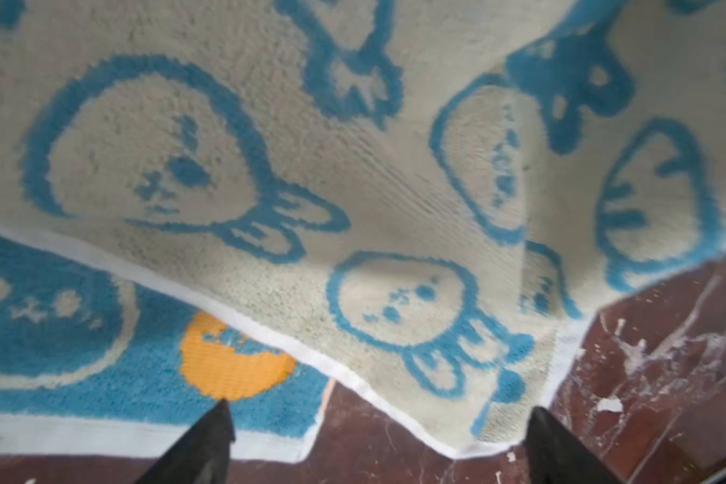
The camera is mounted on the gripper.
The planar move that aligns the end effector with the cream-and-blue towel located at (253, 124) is 3.3 centimeters left and 6.5 centimeters up.
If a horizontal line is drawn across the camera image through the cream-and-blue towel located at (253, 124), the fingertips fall below it.
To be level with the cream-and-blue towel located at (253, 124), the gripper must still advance 4.1 centimeters.
